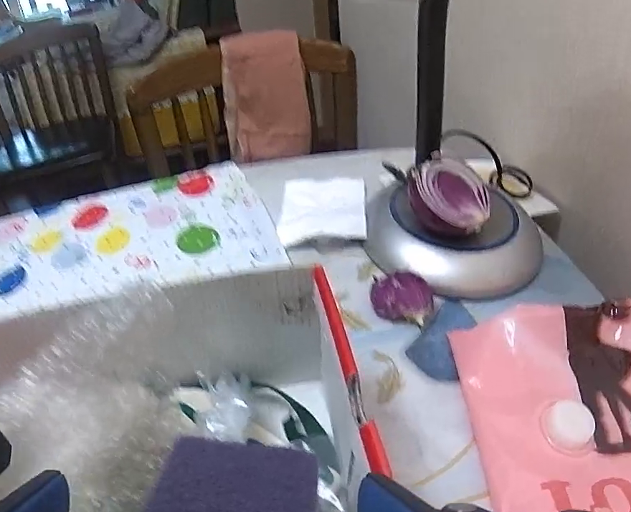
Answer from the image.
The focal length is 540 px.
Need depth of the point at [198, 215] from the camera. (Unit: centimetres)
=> roughly 53.6 cm
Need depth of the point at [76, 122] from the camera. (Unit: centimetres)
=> roughly 161.4 cm
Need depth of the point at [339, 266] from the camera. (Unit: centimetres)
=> roughly 46.9 cm
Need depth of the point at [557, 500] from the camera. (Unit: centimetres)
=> roughly 26.9 cm
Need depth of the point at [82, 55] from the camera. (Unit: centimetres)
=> roughly 154.4 cm
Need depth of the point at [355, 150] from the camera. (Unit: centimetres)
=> roughly 110.9 cm
